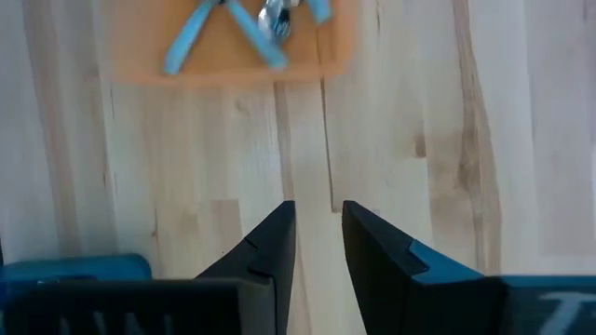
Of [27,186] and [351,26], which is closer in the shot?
[351,26]

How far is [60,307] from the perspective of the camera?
0.112 feet

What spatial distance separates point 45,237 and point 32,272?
66mm

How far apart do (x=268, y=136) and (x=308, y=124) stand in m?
0.039

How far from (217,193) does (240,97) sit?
9.5 centimetres

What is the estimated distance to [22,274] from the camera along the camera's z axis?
0.263 metres

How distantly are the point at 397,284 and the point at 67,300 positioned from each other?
5.9 cm

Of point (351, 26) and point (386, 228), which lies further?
point (351, 26)

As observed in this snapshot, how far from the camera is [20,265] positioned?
303 millimetres

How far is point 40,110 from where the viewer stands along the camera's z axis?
1.036 ft

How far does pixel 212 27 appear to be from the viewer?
0.288 m

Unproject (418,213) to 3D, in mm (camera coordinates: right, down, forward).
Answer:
(111, 43, 274)

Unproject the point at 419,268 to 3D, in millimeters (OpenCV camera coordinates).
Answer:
(25, 21, 62)

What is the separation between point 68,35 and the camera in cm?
30.8

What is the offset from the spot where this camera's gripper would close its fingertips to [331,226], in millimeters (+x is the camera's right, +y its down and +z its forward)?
(23, 38, 175)

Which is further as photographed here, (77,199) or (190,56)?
(77,199)

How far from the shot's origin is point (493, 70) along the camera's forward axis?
0.260 metres

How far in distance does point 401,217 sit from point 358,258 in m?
0.204

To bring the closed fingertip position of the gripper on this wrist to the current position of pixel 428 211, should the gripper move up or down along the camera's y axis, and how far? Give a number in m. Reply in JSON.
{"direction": "down", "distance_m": 0.023}

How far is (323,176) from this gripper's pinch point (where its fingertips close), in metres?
0.175

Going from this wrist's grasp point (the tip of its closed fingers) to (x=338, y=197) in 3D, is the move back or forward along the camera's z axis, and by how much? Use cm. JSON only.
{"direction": "forward", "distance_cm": 17.3}

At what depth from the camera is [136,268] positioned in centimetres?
29.0

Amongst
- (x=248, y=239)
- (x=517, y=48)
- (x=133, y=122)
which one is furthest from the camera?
(x=133, y=122)

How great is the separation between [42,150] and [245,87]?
9.05 inches

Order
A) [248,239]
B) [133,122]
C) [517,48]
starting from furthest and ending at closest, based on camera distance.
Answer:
[133,122] → [517,48] → [248,239]

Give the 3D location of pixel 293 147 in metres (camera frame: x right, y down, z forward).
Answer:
(-0.002, -0.017, 0.285)

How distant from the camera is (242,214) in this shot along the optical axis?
29.4cm
